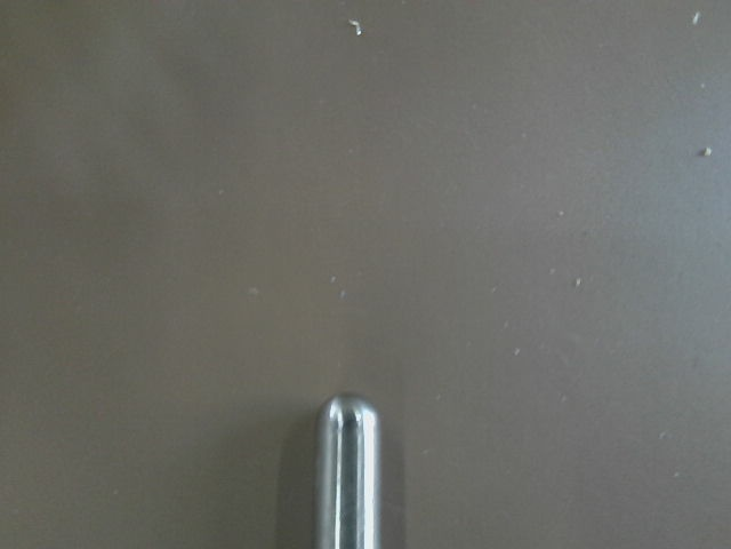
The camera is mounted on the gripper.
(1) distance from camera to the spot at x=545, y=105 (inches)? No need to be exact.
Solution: 10
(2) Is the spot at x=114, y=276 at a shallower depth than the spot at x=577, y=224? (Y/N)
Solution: Y
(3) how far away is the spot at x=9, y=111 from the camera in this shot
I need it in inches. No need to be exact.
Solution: 8
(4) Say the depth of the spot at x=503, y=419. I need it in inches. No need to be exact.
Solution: 9
